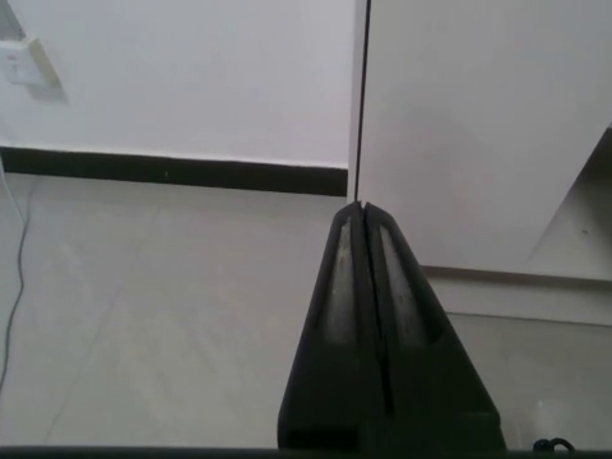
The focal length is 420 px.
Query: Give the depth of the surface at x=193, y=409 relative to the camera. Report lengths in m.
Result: 0.563 meters.
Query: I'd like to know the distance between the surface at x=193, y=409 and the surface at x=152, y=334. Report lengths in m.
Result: 0.135 meters.
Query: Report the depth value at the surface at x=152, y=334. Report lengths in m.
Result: 0.631 meters.
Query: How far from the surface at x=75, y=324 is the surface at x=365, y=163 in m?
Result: 0.513 meters.
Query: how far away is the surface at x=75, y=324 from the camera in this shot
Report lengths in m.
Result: 0.645 meters.
